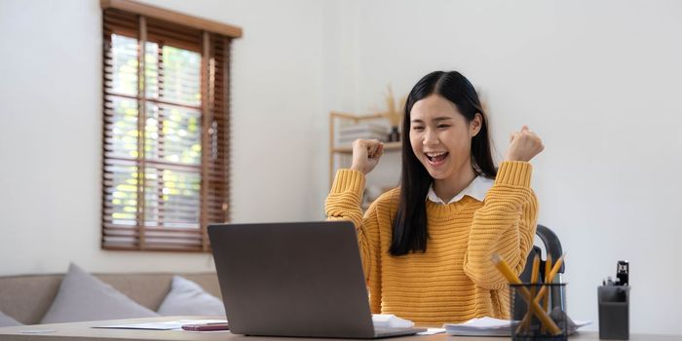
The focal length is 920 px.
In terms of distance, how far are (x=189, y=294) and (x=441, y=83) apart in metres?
2.46

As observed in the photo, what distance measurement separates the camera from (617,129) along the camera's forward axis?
4375mm

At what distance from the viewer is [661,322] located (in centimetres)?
418

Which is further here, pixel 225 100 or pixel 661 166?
pixel 225 100

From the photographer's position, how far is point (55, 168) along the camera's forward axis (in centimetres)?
423

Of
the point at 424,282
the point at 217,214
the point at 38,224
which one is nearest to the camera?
the point at 424,282

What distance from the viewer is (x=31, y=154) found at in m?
4.14

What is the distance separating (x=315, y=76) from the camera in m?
5.52

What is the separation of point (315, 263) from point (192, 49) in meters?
3.53

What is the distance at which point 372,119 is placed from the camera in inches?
211

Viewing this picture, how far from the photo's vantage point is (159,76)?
4664 mm

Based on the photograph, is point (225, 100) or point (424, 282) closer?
point (424, 282)

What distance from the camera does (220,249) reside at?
1.59 m

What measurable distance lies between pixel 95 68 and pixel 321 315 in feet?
10.5

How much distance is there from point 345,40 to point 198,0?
3.25 feet

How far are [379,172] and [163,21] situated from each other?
1500 millimetres

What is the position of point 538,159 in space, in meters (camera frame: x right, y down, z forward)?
(0.99, -0.06, 4.63)

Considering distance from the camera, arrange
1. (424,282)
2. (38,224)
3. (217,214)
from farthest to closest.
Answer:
(217,214)
(38,224)
(424,282)

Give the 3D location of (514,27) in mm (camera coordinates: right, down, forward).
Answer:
(893, -733, 4746)

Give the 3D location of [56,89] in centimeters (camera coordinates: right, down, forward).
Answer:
(-131, -37, 425)

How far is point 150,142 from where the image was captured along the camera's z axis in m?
4.62

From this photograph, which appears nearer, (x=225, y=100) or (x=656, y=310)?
(x=656, y=310)

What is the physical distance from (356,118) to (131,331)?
3706 millimetres
